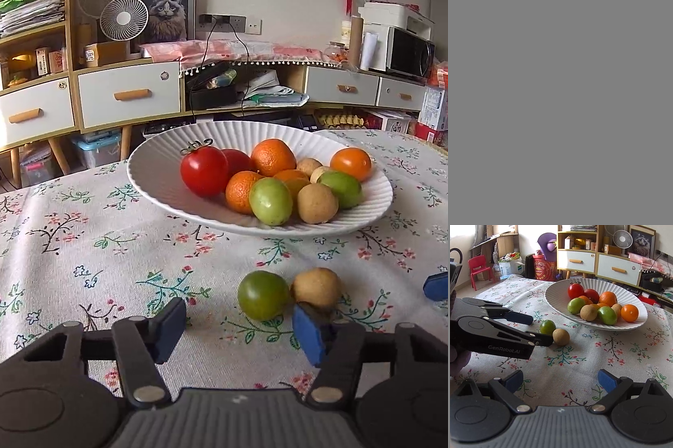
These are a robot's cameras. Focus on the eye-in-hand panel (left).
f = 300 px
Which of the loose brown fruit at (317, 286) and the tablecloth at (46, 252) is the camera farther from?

The tablecloth

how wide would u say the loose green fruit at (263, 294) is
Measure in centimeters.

About 2.8 centimeters

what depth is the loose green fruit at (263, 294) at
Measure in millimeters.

About 151 millimeters

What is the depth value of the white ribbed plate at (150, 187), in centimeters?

About 19.0 centimeters

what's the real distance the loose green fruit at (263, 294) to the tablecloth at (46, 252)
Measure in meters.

About 0.161 meters

